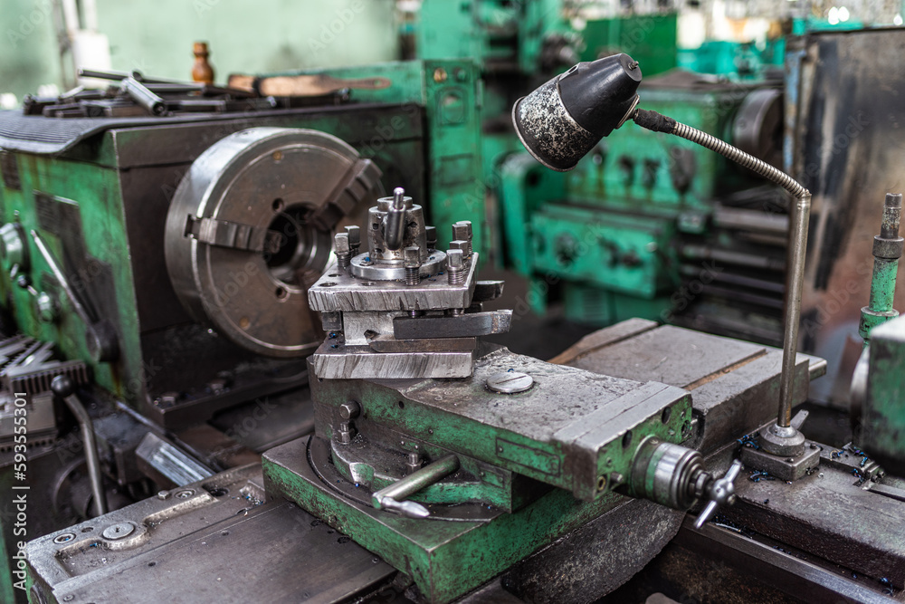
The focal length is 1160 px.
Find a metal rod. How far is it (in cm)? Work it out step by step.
Location: (793, 305)
Opposite edges: (784, 426), (805, 191)
Size in pixels = √((805 − 784)² + (426 − 191)²) = 236 px
Real size ≈ 22.8 cm
Depth = focal length × real size ÷ size in pixels = 1160 × 22.8 ÷ 236 = 112.1 cm
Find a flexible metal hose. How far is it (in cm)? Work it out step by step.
Location: (719, 147)
Opposite edges: (635, 110), (809, 194)
Size in pixels = √((809 − 635)² + (194 − 110)²) = 193 px
Real size ≈ 17.5 cm
Depth = focal length × real size ÷ size in pixels = 1160 × 17.5 ÷ 193 = 105.2 cm
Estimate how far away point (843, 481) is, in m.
1.185
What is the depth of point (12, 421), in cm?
143.0
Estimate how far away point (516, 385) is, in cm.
104.4
